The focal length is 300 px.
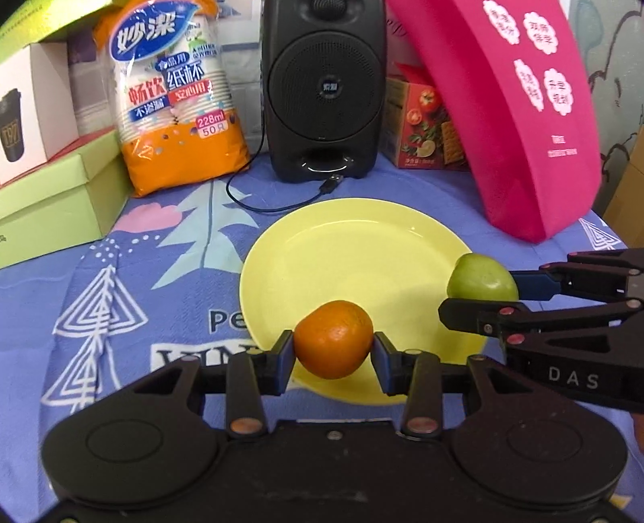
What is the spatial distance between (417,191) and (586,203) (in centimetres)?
31.1

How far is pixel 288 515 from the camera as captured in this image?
37 millimetres

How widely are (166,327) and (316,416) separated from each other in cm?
12.0

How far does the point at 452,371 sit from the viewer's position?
0.093 meters

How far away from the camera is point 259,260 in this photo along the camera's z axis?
0.747 feet

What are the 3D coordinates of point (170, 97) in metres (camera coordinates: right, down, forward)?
(-0.173, -0.182, 0.253)

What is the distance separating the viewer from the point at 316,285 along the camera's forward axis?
230 millimetres

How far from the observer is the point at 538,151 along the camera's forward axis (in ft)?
0.852

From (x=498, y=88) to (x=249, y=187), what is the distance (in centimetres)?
28.6

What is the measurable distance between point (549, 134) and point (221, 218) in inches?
15.90

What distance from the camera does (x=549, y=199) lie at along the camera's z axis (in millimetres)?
269

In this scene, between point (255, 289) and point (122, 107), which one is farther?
point (122, 107)

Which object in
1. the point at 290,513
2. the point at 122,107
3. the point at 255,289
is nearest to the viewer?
the point at 290,513

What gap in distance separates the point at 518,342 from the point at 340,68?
0.915 ft

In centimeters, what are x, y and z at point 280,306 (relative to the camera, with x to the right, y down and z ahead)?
(-3.7, 2.8, 21.2)

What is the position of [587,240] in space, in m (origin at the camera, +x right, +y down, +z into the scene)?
(0.358, -0.038, 0.313)

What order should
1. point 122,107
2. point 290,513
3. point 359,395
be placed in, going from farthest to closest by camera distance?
point 122,107, point 359,395, point 290,513

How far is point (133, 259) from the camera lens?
0.775 ft

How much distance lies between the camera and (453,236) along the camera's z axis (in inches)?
9.78

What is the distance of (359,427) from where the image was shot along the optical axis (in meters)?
0.060

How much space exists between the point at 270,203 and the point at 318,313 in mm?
185

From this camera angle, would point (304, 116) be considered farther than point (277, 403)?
Yes

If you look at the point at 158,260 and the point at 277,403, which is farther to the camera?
the point at 158,260
